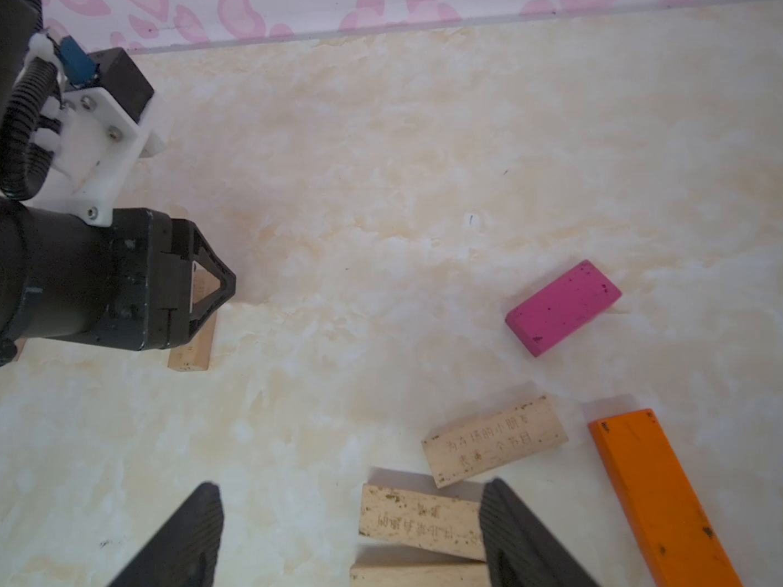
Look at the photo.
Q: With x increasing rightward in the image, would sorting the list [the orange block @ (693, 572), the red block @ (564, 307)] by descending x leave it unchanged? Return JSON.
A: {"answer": "yes"}
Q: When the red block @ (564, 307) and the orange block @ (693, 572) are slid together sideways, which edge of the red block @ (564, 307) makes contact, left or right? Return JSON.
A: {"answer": "right"}
